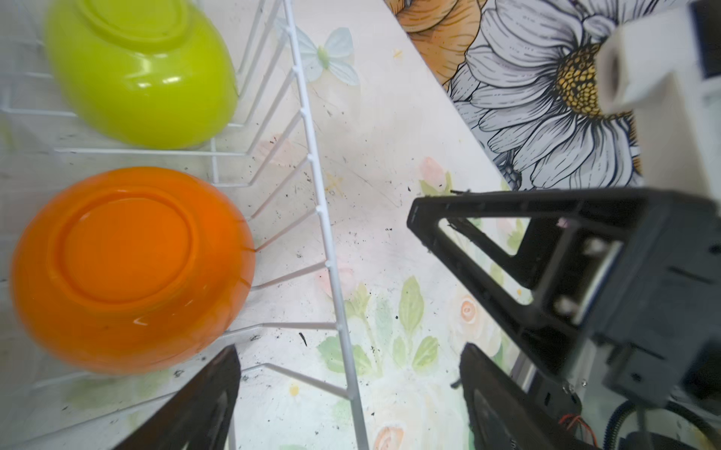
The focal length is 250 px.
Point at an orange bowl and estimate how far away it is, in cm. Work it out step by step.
Pixel: (133, 260)
Endpoints: (113, 171), (152, 370)
Size in the image = √((152 - 113)² + (370 - 171)²) = 203 px
Physical size ≈ 9.5 cm
Depth = focal length · physical size / size in the image = 250 · 9.5 / 203 = 11.7 cm
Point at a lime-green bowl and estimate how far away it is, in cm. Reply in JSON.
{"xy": [139, 57], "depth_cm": 14.6}
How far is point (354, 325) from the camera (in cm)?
23.3
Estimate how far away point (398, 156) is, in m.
0.313
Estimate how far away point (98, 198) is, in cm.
11.7
